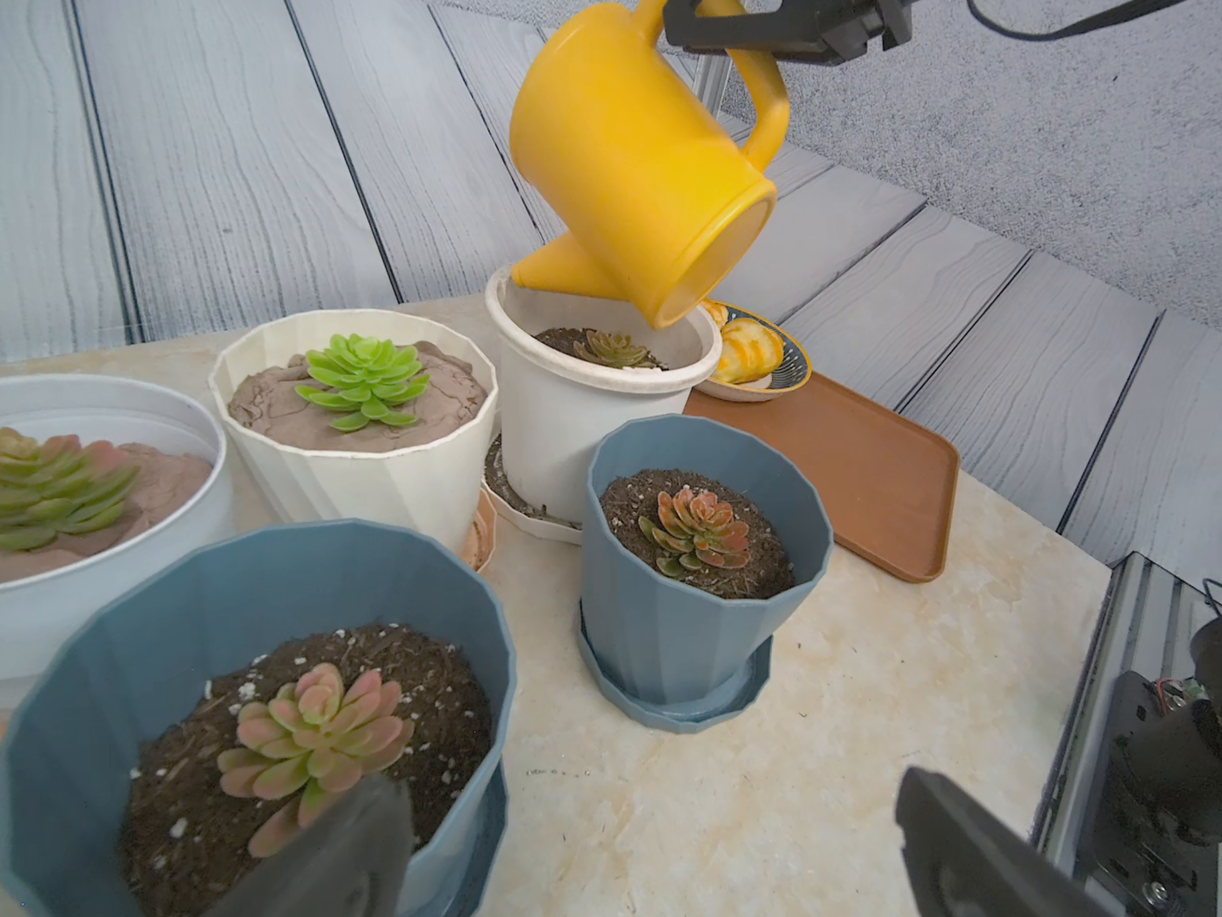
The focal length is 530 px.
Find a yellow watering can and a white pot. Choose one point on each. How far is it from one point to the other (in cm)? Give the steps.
Yellow watering can: pixel (663, 195), depth ~ 25.1 cm
White pot: pixel (568, 402), depth ~ 33.4 cm
Difference in the image plane ~ 9.7 cm
Depth difference = 33.4 - 25.1 = 8.3 cm
Distance = sqrt(difference in the image plane**2 + depth difference**2) = sqrt(9.7**2 + 8.3**2) = 12.8 cm
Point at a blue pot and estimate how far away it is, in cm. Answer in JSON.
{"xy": [285, 583], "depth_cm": 21.0}
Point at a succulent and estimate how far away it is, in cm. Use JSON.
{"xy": [322, 737], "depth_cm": 18.9}
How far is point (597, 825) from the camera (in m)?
0.276
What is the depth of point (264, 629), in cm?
21.1
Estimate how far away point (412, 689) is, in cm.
22.2
